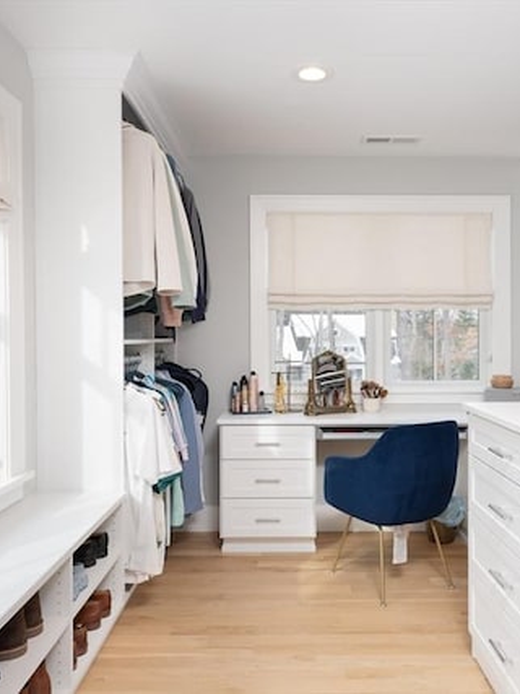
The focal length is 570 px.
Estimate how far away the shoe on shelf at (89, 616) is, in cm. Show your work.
Edges: (88, 600), (88, 629)
Actual size ≈ 11.4 cm
Apparent size = 629 − 600 = 29 px
Depth = focal length × actual size ÷ apparent size = 570 × 11.4 ÷ 29 = 224.1 cm
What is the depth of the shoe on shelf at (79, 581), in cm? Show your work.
Edges: (76, 563), (76, 599)
Actual size ≈ 12.9 cm
Apparent size = 599 − 563 = 36 px
Depth = focal length × actual size ÷ apparent size = 570 × 12.9 ÷ 36 = 204.2 cm
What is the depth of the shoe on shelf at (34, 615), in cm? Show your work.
Edges: (30, 598), (35, 636)
Actual size ≈ 11.6 cm
Apparent size = √((35 − 30)² + (636 − 598)²) = 38 px
Depth = focal length × actual size ÷ apparent size = 570 × 11.6 ÷ 38 = 174.0 cm
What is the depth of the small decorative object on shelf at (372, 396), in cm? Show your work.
Edges: (372, 379), (372, 412)
Actual size ≈ 20.6 cm
Apparent size = 412 − 379 = 33 px
Depth = focal length × actual size ÷ apparent size = 570 × 20.6 ÷ 33 = 355.8 cm
